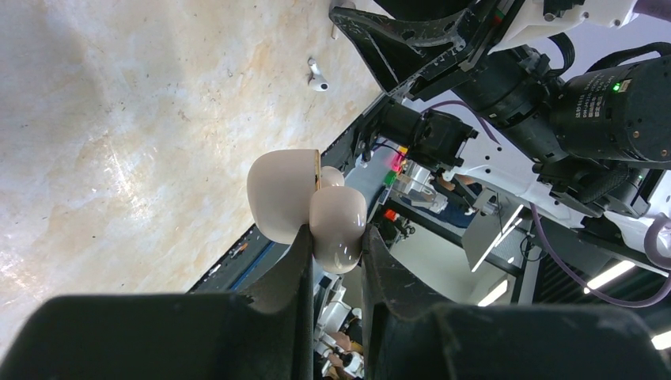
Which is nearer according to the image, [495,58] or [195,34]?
[195,34]

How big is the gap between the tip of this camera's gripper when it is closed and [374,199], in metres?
0.89

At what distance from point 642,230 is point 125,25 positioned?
470 millimetres

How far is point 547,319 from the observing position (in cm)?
3.3

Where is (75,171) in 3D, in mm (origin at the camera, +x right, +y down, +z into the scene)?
(-115, -8, 147)

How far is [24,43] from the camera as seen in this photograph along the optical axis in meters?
0.11

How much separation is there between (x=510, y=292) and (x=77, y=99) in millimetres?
5600

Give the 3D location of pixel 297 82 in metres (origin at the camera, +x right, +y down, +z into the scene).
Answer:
(-0.037, -0.089, 0.284)

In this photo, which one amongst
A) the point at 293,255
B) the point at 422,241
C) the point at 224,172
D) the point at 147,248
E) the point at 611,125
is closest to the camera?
the point at 293,255

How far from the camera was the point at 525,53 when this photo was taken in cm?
23.8

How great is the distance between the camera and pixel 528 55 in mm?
240

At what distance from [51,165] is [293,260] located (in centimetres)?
11.1

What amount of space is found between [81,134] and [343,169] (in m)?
0.40

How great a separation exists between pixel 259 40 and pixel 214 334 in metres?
0.21

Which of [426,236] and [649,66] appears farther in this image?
[426,236]

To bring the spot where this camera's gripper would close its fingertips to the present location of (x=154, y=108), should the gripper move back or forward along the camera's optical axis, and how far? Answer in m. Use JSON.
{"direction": "forward", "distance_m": 0.019}

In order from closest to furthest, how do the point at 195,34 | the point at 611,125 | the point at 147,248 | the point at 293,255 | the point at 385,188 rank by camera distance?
the point at 293,255, the point at 195,34, the point at 611,125, the point at 147,248, the point at 385,188

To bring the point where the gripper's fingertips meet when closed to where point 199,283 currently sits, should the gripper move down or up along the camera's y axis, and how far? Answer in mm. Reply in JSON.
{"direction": "down", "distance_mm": 63}

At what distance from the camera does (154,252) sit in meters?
0.23

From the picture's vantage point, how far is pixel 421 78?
26.9 centimetres

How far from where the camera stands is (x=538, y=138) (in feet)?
0.86

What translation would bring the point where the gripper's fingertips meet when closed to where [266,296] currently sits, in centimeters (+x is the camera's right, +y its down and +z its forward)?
(-1.7, 0.5, -7.2)

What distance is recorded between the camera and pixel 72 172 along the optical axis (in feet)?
0.48

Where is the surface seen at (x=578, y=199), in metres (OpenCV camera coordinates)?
(0.200, 0.008, 0.286)

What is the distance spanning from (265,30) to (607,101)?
8.23 inches

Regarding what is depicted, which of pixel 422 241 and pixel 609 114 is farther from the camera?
pixel 422 241

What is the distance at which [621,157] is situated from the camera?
0.20 meters
